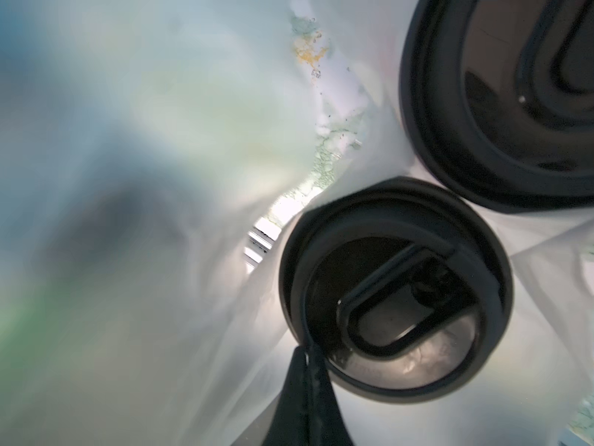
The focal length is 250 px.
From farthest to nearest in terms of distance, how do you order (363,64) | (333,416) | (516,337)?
(516,337) → (363,64) → (333,416)

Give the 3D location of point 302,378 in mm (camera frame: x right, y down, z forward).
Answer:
(2, 44, 77)

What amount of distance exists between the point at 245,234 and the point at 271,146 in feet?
0.343

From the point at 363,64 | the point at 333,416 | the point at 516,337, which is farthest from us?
the point at 516,337

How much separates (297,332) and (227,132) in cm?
23.6

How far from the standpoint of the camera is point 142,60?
0.286 m

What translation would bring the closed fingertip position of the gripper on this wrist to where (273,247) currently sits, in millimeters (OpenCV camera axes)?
(-29, -21, 207)

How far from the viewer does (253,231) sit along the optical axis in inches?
12.01

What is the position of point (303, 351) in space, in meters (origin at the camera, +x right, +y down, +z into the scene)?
(0.002, 0.043, 0.090)

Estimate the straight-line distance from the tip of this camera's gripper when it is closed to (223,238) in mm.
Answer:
237

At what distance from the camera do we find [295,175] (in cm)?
27.5

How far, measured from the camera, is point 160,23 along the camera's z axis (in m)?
0.272

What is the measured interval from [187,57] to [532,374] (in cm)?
49.1

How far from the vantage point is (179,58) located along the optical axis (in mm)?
276

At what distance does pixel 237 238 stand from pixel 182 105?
0.521 ft

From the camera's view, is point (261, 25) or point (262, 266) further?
point (262, 266)

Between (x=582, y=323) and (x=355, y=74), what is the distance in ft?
1.021

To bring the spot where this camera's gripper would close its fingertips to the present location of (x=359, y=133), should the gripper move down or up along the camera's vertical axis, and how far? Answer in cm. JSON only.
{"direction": "up", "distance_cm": 13.1}

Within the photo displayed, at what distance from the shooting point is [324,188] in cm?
26.9

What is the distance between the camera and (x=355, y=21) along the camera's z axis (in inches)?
8.81

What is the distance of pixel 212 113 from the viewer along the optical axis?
0.282 m

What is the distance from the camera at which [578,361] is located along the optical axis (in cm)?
24.9

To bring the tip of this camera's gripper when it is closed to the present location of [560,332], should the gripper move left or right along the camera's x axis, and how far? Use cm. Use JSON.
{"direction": "right", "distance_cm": 26.0}

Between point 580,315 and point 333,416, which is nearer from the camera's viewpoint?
point 333,416

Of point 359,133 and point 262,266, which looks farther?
point 262,266

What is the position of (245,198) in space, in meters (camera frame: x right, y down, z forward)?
(-0.060, -0.027, 0.297)

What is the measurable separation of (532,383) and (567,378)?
0.031 meters
